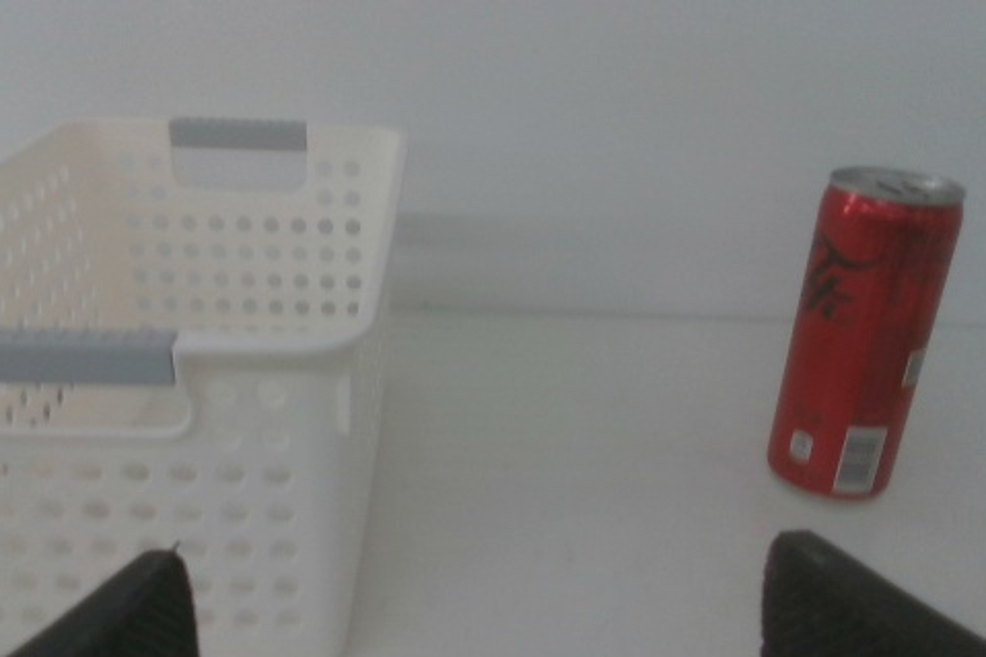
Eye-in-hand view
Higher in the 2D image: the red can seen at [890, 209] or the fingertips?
The red can seen at [890, 209] is higher in the 2D image.
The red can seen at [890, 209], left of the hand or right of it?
Right, as far as I can tell.
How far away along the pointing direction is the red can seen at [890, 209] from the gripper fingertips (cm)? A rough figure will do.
Roughly 26 cm.
